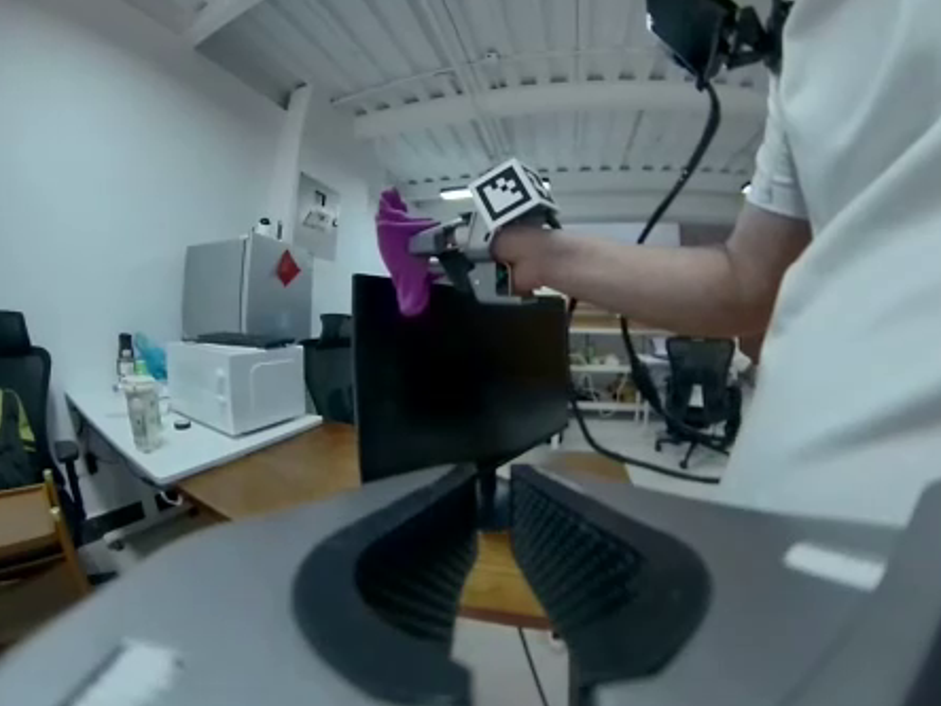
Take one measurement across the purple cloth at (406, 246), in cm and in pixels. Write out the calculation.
Actual size ≈ 15.2 cm
Opposite edges: (406, 204), (406, 314)
Apparent size = 314 − 204 = 110 px
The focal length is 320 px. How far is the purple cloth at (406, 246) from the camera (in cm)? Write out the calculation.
Depth = focal length × actual size / apparent size = 320 × 15.2 / 110 = 44.2 cm
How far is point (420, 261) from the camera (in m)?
0.427
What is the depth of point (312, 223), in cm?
209.2
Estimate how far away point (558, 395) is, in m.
0.737
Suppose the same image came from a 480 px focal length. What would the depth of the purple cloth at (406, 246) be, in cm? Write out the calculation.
Depth = focal length × actual size / apparent size = 480 × 15.2 / 110 = 66.3 cm
